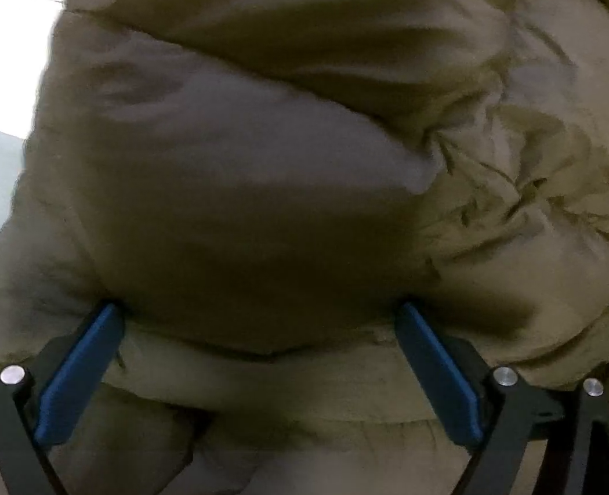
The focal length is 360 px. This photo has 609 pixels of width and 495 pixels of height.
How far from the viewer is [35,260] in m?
0.090

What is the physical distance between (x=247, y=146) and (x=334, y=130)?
0.023m

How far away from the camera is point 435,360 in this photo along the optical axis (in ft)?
0.304

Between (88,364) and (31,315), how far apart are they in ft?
0.112

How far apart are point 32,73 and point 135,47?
0.120 meters

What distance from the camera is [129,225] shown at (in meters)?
0.090

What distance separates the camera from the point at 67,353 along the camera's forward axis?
0.075 meters

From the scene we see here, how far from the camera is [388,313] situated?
11.3 centimetres

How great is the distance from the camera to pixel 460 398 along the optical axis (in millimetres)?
77

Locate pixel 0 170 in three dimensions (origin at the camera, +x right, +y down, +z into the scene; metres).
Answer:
(-0.165, -0.037, 0.139)

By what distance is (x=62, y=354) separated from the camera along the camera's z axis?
0.243 ft

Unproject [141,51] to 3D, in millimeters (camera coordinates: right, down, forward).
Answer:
(-43, -52, 78)

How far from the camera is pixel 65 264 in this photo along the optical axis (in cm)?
9.3

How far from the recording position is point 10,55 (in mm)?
126

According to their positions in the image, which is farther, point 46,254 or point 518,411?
point 46,254

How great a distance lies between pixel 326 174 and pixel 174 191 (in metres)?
0.039

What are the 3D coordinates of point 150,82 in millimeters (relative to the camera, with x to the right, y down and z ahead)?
(-40, -43, 80)

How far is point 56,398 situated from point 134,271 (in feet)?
0.148

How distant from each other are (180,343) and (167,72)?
8.3 cm
